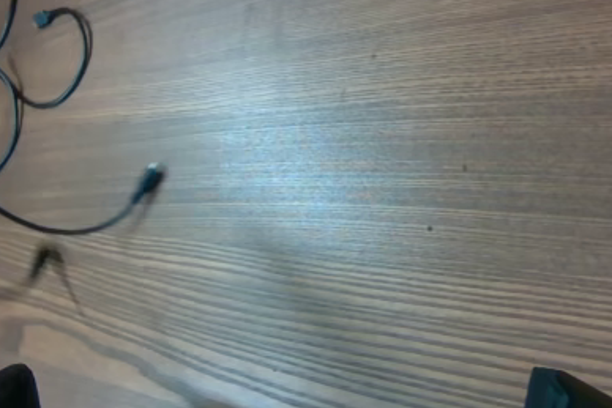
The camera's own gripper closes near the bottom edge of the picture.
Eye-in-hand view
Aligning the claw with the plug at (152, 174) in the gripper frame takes 14 centimeters to the left and 11 centimeters down.
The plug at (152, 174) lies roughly 44 centimeters from the fingertips.
